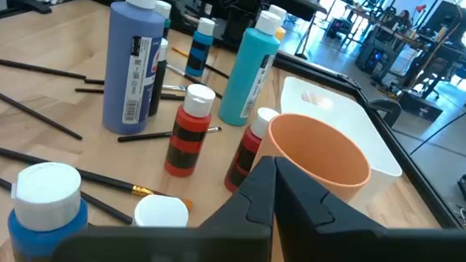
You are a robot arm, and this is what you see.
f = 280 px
fingertip-to-orange-brown cup lateral offset: Right by 1.1 inches
fingertip-to-purple-blue paint bottle @ (137, 23) lateral offset: Left by 4.5 inches
fingertip-to-red bottle @ (194, 117) lateral offset: Left by 2.5 inches
fingertip-to-white cap @ (45, 192) lateral offset: Left by 4.1 inches
forward gap from the jaw tips along the tool axis to the purple-blue paint bottle @ (137, 23): 6.9 inches
remaining TCP advance to the red bottle @ (194, 117): 6.0 inches
the white cap @ (45, 192) camera depth: 4.9 inches
